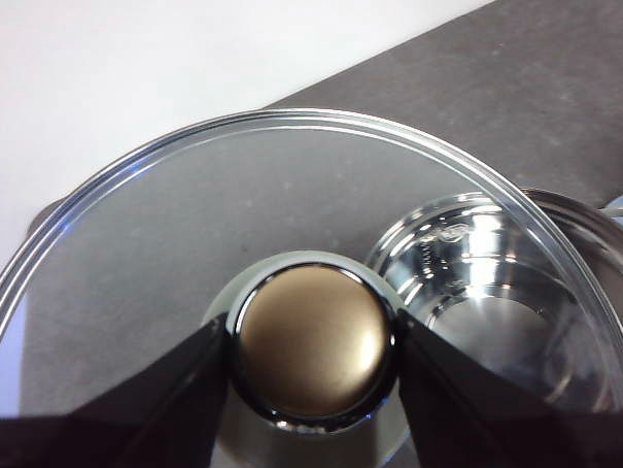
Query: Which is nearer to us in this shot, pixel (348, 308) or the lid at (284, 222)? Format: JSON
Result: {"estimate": "pixel (348, 308)"}
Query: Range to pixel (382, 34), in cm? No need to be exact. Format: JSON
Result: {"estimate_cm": 81}
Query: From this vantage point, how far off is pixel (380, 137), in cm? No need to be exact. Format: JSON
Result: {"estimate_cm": 19}
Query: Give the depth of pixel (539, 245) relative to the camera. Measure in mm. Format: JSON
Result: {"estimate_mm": 170}
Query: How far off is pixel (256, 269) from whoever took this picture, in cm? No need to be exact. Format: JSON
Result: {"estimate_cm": 13}
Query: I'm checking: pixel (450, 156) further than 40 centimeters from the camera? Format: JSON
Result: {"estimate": false}
